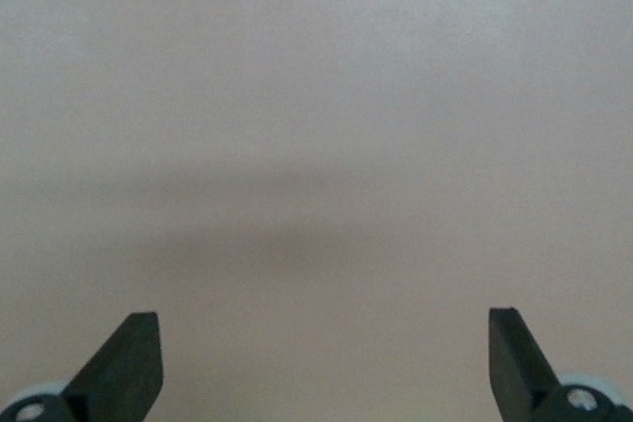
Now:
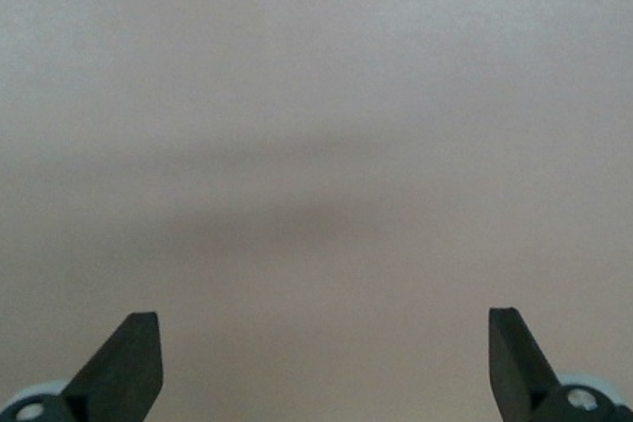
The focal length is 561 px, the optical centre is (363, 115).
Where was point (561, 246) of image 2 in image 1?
[522, 226]
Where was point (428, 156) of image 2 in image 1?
[396, 131]
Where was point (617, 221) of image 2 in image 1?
[577, 204]
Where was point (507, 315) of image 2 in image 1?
on the gripper
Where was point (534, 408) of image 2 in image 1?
on the gripper
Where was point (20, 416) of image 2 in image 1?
on the gripper
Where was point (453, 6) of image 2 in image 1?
out of view
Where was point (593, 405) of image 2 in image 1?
on the gripper
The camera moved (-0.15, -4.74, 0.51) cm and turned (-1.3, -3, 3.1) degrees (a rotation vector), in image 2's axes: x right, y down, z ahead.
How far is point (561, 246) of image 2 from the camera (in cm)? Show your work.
Same point in image 1: (522, 226)
Lens distortion: small
Corrected for the turn = (522, 226) rotated by (1.3, 3, -3.1) degrees = (559, 205)
Shift in y = 205 − 246 = -41 px
Pixels from centre = 205 − 115 = 90 px
Depth = (focal length × move down − pixels from centre × move ahead) ÷ shift = (561 × (-4.74) − 90 × 0.51) ÷ (-41) = (-2659.14 − 45.9) ÷ (-41) = -2705.04 ÷ (-41) = 66.0 cm
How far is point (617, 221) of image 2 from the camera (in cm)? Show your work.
Same point in image 1: (577, 204)
Lens distortion: small
Corrected for the turn = (577, 204) rotated by (1.3, 3, -3.1) degrees = (615, 180)
Shift in y = 180 − 221 = -41 px
Pixels from centre = 180 − 115 = 65 px
Depth = (focal length × move down − pixels from centre × move ahead) ÷ shift = (561 × (-4.74) − 65 × 0.51) ÷ (-41) = (-2659.14 − 33.15) ÷ (-41) = -2692.29 ÷ (-41) = 65.7 cm
